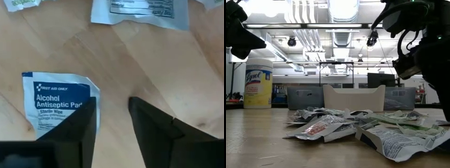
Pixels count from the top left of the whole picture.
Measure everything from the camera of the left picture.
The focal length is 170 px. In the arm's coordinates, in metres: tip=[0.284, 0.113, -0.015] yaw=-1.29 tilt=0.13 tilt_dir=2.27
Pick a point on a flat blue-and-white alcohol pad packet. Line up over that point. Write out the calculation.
Flat blue-and-white alcohol pad packet: pixel (61, 103)
Where the gripper would land: (117, 99)
Error right in the picture ≈ -0.037 m
Error up in the picture ≈ -0.002 m
Picture right, in the arm's axes = (cos(yaw), sin(yaw)) = (cos(-1.29), sin(-1.29)) = (0.277, -0.961)
Picture up, in the arm's axes = (-sin(yaw), cos(yaw)) = (0.961, 0.277)
Move = error right · picture right + error up · picture up = -0.037 · (0.277, -0.961) + (-0.002) · (0.961, 0.277) = (-0.012, 0.035) m
Goal = tip + move = (0.284, 0.113) + (-0.012, 0.035) = (0.272, 0.148) m
Distance to move = √((-0.012)² + 0.035²) = 0.037 m
Lined up to begin with (within 0.02 m)? 0.037 ≥ 0.02, so no
